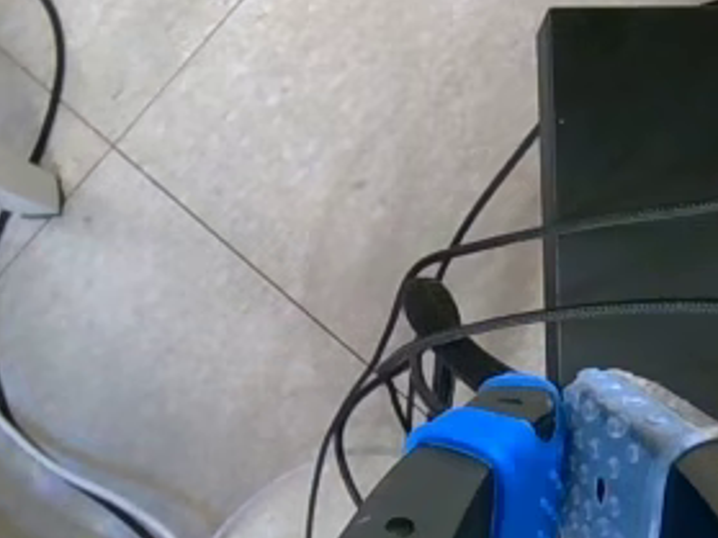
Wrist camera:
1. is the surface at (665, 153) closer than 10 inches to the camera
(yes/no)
no
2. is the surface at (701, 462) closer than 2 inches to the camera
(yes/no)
no
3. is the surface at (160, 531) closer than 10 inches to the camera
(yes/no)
no
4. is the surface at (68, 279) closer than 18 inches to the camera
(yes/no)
no
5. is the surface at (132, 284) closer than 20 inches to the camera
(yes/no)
no
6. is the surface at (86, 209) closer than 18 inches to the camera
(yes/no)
no
